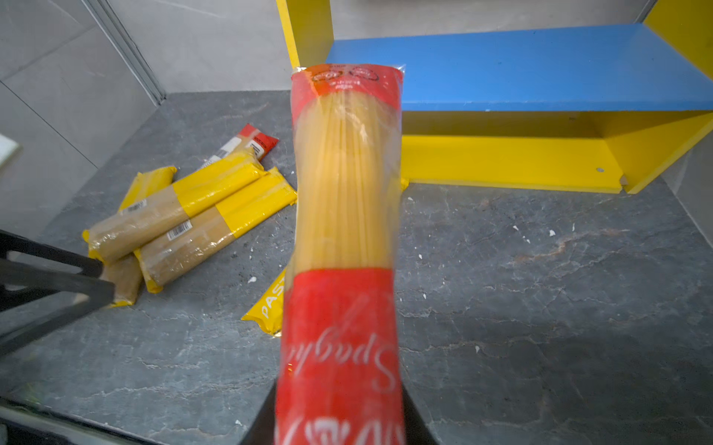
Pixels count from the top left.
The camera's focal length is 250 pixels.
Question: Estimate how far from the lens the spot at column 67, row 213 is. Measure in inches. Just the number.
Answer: 20.4

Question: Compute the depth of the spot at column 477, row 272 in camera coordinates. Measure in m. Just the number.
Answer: 0.348

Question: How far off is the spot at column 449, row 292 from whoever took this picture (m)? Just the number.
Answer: 0.337

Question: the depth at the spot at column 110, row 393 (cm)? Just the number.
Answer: 31.9

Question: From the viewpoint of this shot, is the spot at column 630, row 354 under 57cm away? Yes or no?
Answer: Yes

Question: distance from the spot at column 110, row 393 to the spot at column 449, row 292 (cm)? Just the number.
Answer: 45.7

